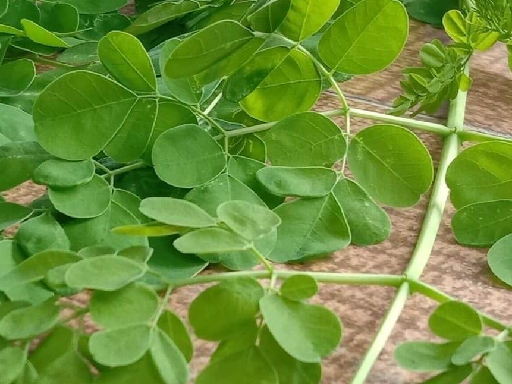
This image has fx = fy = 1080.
Operator: how far away is the green leaflet at (80, 114) from the camera in this shot
Answer in a sentence.
Robot: I'd say 0.214 meters.
Operator: camera-to-point (78, 238) minus camera-to-point (125, 323)? Tell me briefly.
Robot: Roughly 0.036 meters.
Operator: Length of the straight line joining the pale green stem at (422, 239) and the green leaflet at (80, 114)? Tell me briefly.
Robot: Roughly 0.076 meters in a straight line.
Operator: Depth reading at the pale green stem at (422, 239)? Tell me briefly.
Robot: Somewhere near 0.227 meters.
Operator: Depth estimate for point (429, 87), please. Answer in a sentence.
Robot: I'd estimate 0.258 meters.
Operator: I want to know how far point (429, 87) is from point (115, 178). Tell me briefly.
Robot: About 0.081 meters, straight-line.
Operator: How much is the distance from point (125, 323) to point (78, 238)? Tell me briefly.
Robot: Roughly 0.040 meters.
